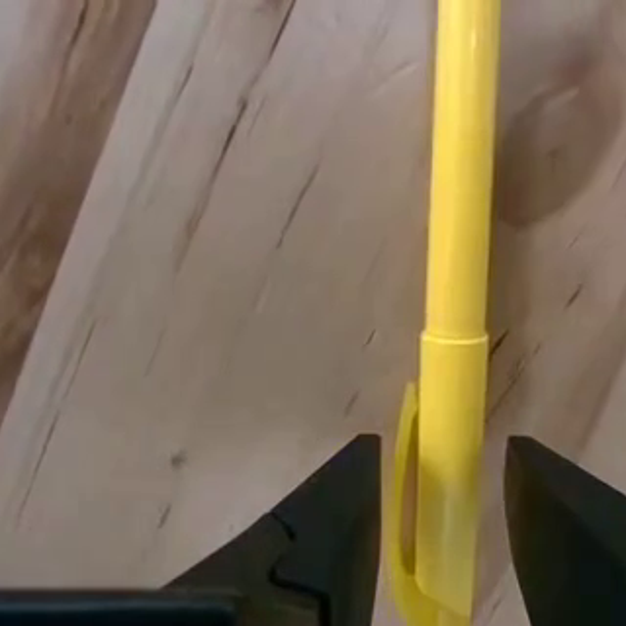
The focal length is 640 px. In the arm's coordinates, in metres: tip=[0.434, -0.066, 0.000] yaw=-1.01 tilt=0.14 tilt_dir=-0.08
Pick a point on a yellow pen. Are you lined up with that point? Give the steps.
Yellow pen: pixel (460, 196)
Where the gripper would land: (454, 468)
Offset right in the picture ~ 0.000 m
Offset up in the picture ~ 0.045 m
Picture right, in the arm's axes = (cos(yaw), sin(yaw)) = (cos(-1.01), sin(-1.01)) = (0.532, -0.847)
Picture up, in the arm's axes = (-sin(yaw), cos(yaw)) = (0.847, 0.532)
Move = offset right * picture right + offset up * picture up = 0.000 * (0.532, -0.847) + 0.045 * (0.847, 0.532) = (0.038, 0.024) m
New position = tip + move = (0.434, -0.066) + (0.038, 0.024) = (0.472, -0.042) m
Distance to move = sqrt(0.038**2 + 0.024**2) = 0.045 m
Lined up (within 0.02 m)? 0.045 >= 0.02, so no
